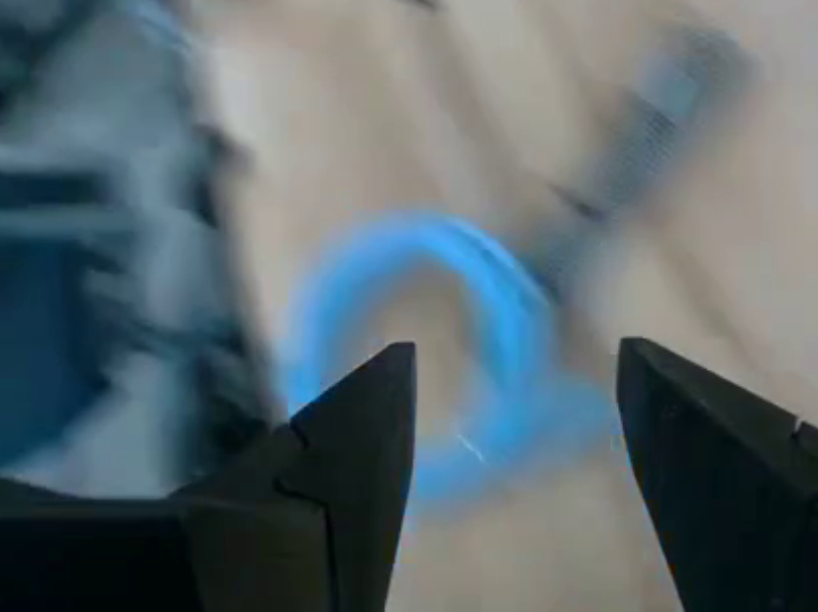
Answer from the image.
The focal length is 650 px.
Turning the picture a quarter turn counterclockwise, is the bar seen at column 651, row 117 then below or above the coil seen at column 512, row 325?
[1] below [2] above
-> 2
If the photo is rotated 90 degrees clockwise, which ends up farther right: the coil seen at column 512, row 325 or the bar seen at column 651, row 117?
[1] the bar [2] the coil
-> 1
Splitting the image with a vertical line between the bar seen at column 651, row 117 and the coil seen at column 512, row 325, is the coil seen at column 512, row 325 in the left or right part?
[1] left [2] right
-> 1
